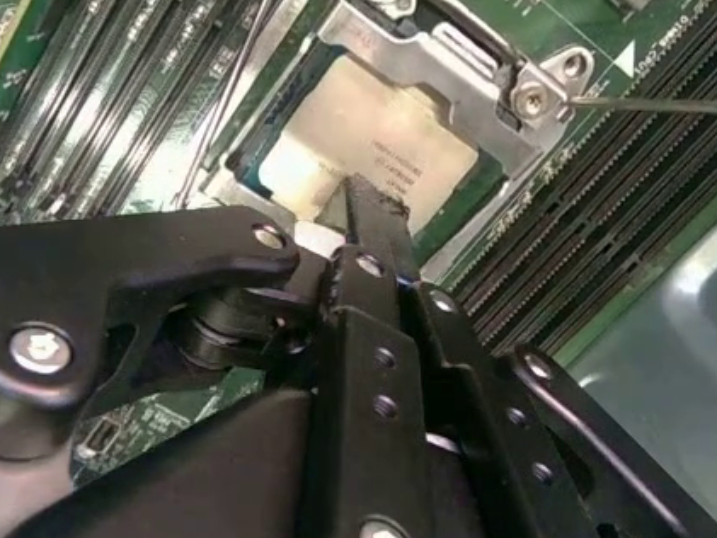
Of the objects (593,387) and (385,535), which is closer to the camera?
(385,535)

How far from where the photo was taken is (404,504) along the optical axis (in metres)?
0.070

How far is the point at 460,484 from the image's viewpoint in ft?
0.288

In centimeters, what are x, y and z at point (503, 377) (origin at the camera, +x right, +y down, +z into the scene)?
(2.5, 1.8, 11.7)

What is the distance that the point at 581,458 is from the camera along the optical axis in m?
0.109

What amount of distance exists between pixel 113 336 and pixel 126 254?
0.042 ft

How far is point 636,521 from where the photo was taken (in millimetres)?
101

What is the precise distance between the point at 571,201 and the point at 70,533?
0.157 meters

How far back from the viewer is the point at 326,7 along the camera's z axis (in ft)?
0.503

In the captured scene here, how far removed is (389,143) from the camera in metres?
0.165

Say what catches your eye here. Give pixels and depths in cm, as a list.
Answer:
- square metal-framed socket (455, 31): 15.7 cm
- cpu (387, 133): 16.4 cm

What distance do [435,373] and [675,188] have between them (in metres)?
0.113

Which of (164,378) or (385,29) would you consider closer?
(164,378)

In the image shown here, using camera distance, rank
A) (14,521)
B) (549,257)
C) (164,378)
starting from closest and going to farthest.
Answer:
(14,521), (164,378), (549,257)

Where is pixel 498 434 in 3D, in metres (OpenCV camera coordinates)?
(0.018, 0.022, 0.090)

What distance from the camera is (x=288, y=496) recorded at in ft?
0.237

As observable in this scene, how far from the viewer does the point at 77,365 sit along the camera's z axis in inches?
2.66

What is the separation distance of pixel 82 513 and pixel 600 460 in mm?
79
